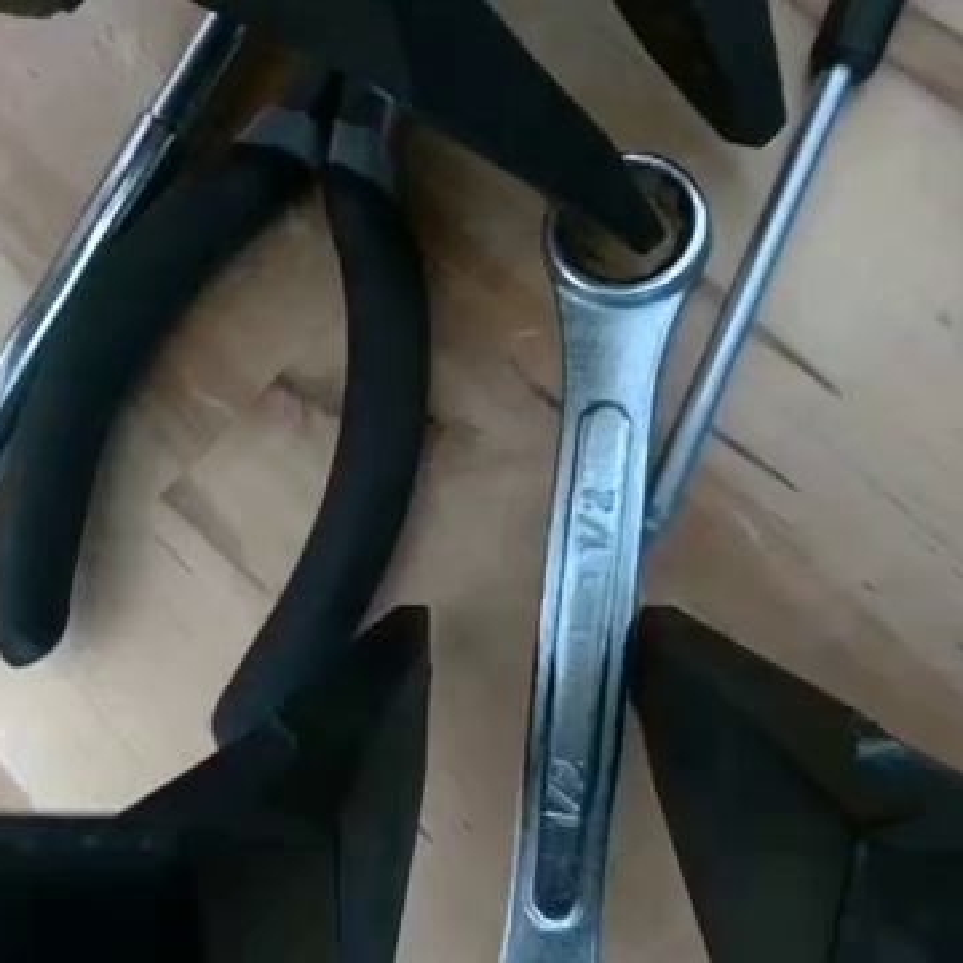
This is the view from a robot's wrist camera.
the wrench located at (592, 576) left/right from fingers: 0.004 m right
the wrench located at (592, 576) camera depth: 0.097 m
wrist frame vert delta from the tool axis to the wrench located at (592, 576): 0.012 m up
